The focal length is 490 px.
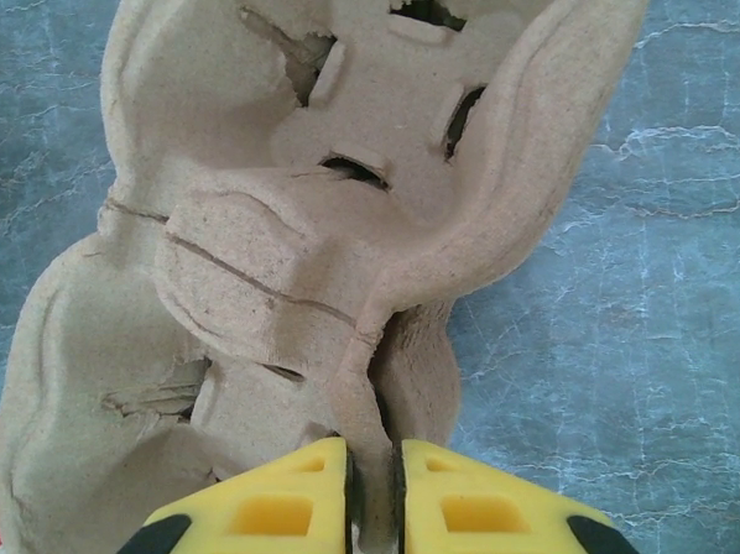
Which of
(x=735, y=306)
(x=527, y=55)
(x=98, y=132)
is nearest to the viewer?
(x=527, y=55)

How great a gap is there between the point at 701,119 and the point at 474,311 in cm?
11.5

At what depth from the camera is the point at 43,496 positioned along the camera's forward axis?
120mm

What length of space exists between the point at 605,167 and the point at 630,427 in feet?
0.347

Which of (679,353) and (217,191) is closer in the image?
(217,191)

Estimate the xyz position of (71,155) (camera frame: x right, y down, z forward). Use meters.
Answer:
(-0.158, -0.065, 0.257)

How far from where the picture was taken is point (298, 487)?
7.1cm

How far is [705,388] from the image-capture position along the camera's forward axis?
0.186 metres

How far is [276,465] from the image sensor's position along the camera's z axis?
7.8cm

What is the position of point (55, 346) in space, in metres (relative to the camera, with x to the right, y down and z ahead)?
(-0.072, 0.016, 0.111)

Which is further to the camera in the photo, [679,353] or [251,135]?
[679,353]

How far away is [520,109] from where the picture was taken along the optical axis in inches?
3.29

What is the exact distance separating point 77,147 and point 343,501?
0.261 meters

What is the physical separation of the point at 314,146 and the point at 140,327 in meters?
0.065

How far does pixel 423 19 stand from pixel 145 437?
0.451 ft

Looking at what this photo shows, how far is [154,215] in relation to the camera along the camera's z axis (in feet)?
0.367

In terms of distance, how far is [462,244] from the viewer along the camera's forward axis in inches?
3.33

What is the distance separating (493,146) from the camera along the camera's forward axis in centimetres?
8.6

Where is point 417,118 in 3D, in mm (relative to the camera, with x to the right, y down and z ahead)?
(12, -41, 126)

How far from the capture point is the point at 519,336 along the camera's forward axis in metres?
0.203

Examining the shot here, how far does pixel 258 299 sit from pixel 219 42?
65mm

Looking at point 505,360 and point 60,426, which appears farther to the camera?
point 505,360

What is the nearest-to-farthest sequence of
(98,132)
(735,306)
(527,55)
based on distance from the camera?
(527,55)
(735,306)
(98,132)
